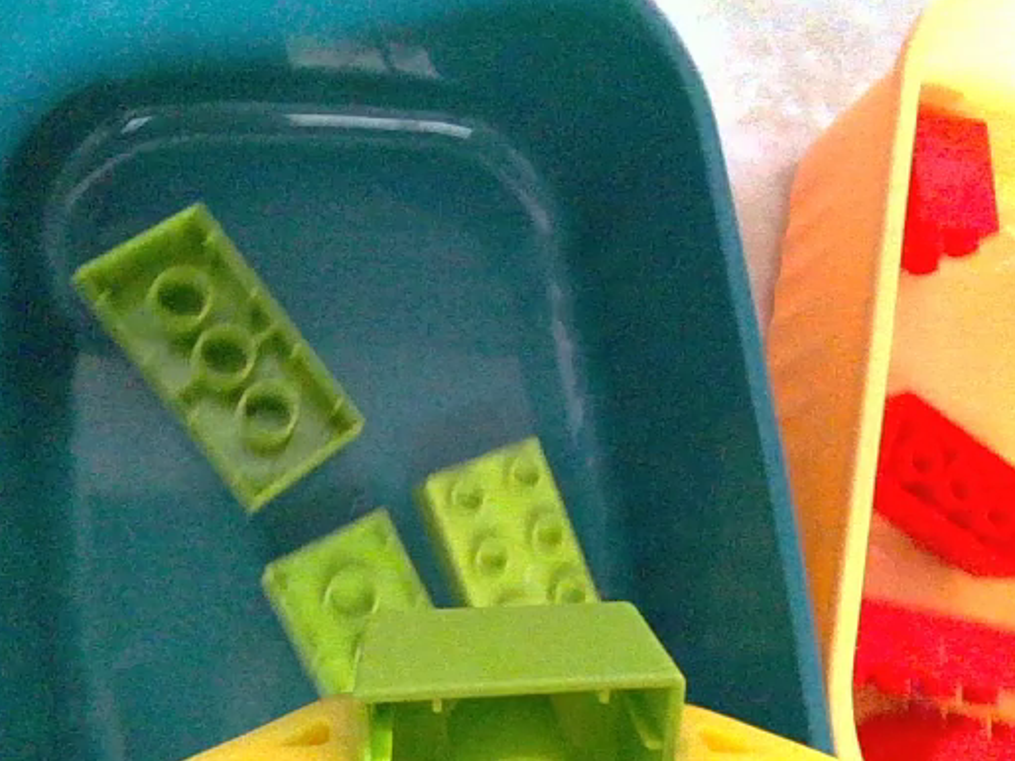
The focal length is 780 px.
Toward which side of the frame must the lime green brick near <178, 298> be moved to get to the teal tub near <468, 176>? Say left or right.
right
Which way, closer to the camera or farther from it, must the bigger green brick near <519, 754> be carried to arrive at the lime green brick near <178, 298>?
farther
In the wrist camera image, does the red lego near <948, 491> need to be moved right or left to be at the lime green brick near <178, 298>?
left
